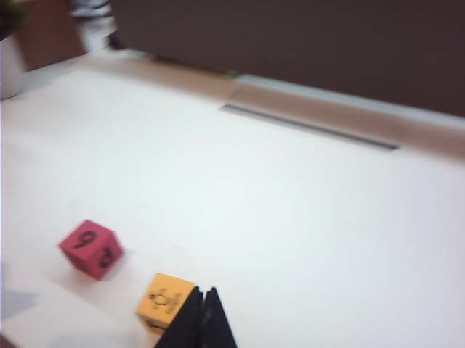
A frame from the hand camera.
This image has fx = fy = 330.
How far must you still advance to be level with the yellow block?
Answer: 17.8 cm
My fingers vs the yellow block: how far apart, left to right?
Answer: left: 7.4 cm
